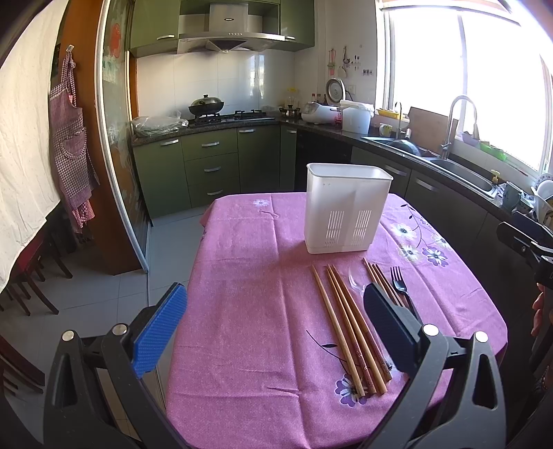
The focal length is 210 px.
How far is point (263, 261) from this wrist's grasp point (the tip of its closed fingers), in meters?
0.249

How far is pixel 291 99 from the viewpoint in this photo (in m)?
2.029

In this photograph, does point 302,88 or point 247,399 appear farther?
point 302,88

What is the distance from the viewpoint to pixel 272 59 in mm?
1821

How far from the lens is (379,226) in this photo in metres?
0.475

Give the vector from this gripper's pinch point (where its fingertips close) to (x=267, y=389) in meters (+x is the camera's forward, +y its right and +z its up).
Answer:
(0.062, -0.008, -0.154)

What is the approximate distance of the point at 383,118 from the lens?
1.326m

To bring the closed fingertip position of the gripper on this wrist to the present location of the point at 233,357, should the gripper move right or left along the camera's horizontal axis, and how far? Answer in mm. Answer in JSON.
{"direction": "left", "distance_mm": 51}

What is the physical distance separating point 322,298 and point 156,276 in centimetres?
128.1

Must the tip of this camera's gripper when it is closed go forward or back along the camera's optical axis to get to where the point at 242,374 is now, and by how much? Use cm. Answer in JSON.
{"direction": "forward", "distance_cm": 7.7}

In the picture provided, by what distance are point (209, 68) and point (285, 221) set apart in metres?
2.046

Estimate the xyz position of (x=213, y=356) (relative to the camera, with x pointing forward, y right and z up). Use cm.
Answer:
(22.5, -7.8, -16.5)

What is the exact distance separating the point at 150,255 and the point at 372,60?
233.6cm

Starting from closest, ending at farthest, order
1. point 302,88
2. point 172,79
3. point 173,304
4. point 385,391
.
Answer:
point 173,304 < point 385,391 < point 172,79 < point 302,88

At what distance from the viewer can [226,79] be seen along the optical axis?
5.792ft

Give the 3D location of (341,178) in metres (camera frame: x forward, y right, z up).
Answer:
(0.302, 0.101, 0.072)

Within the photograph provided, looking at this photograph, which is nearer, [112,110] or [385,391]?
[385,391]

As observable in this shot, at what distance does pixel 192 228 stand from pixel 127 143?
901 millimetres

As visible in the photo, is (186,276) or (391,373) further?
(186,276)

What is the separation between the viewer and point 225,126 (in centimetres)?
154.1

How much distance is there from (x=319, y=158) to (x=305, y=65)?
1322 millimetres

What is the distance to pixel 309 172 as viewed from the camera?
325 mm

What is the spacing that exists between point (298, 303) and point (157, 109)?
85.08 inches

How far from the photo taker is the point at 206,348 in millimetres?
234

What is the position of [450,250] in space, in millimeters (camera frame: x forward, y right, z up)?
(388, 433, -59)

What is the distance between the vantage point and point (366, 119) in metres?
1.202

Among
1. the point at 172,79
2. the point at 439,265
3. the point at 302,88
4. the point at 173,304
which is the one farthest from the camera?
the point at 302,88
